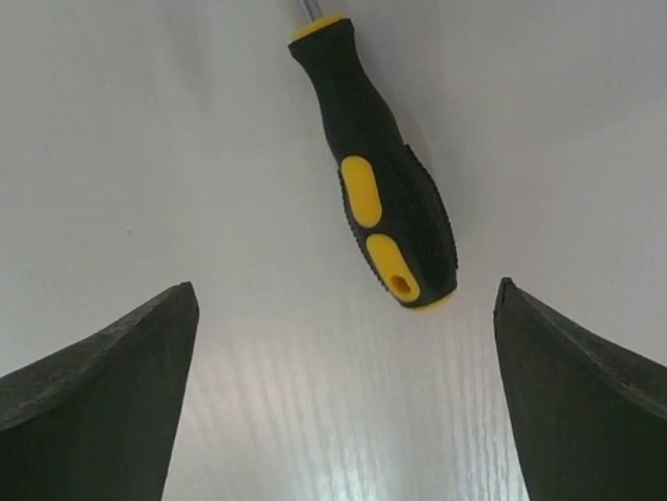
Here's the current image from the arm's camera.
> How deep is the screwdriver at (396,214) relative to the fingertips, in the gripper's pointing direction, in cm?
2.2 cm.
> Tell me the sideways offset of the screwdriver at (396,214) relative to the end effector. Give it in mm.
Right 14 mm.
